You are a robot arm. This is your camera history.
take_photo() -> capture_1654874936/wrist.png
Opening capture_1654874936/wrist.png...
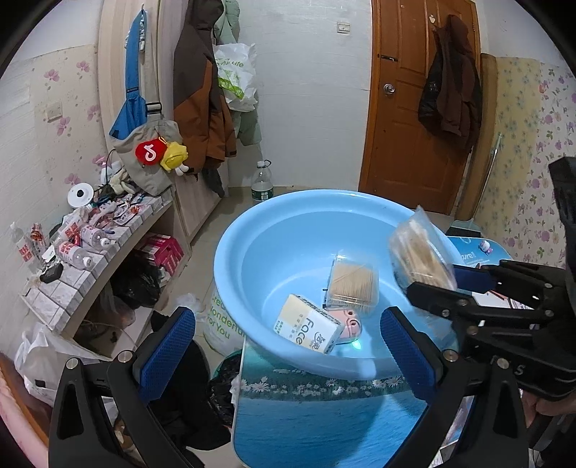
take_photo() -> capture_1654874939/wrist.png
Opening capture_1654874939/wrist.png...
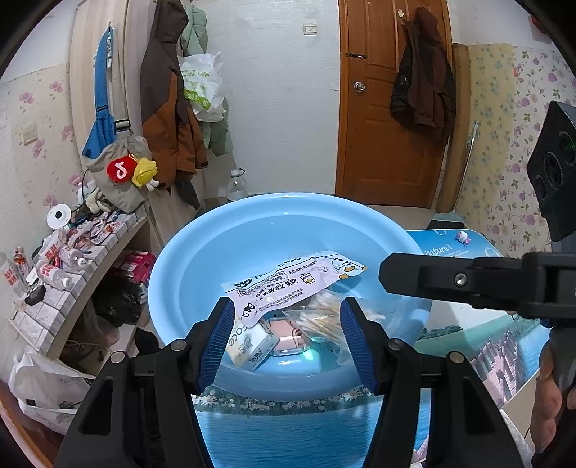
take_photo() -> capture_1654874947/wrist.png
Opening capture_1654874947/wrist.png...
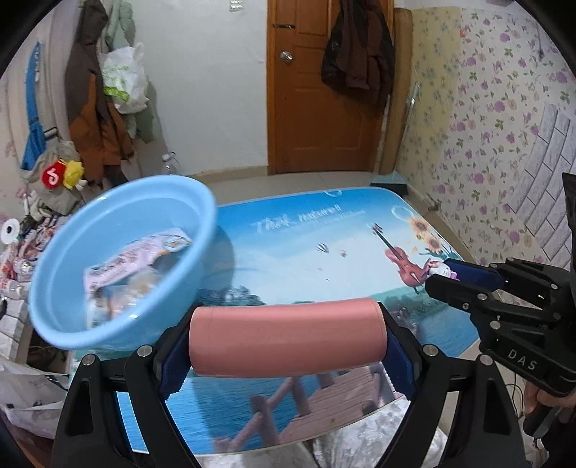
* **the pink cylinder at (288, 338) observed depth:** 8.5 centimetres
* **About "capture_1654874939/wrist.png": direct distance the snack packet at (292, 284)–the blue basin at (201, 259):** 10.8 centimetres
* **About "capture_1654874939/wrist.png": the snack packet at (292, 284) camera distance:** 22.5 centimetres
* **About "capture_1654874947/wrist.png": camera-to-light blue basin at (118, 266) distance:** 20.6 centimetres
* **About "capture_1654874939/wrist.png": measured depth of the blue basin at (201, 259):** 24.2 centimetres
